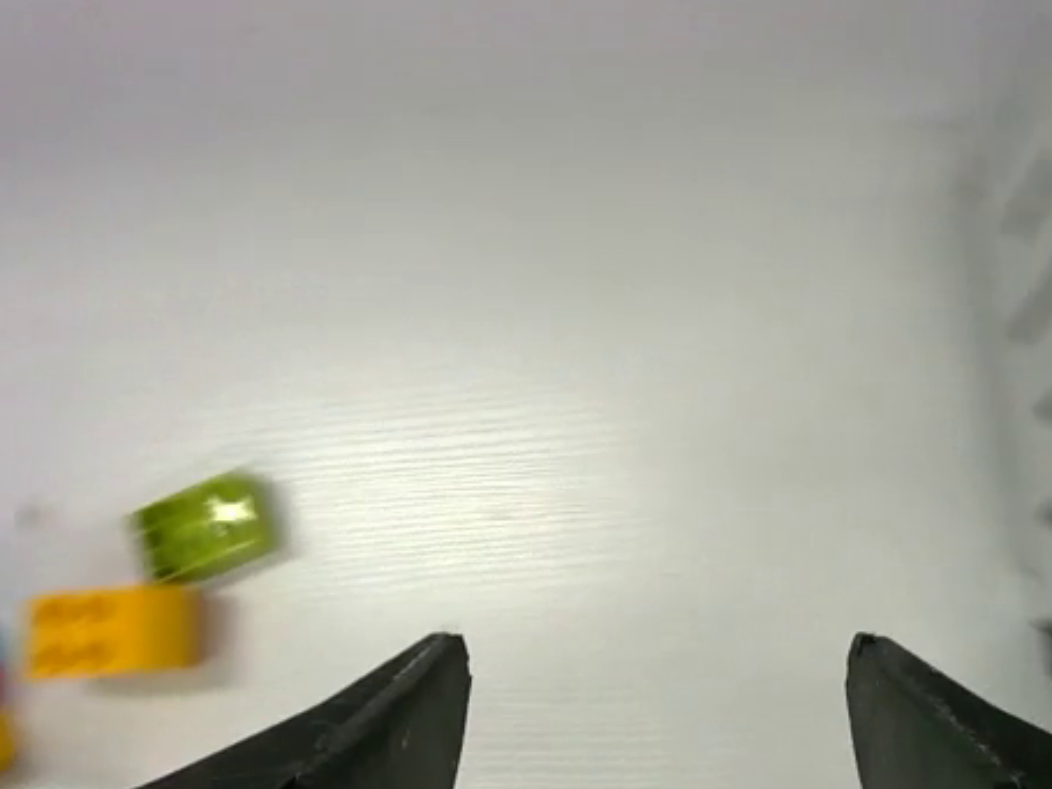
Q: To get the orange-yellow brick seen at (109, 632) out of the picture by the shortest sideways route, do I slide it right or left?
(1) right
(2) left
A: (2) left
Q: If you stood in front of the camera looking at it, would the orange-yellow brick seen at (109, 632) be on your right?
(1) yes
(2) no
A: (1) yes
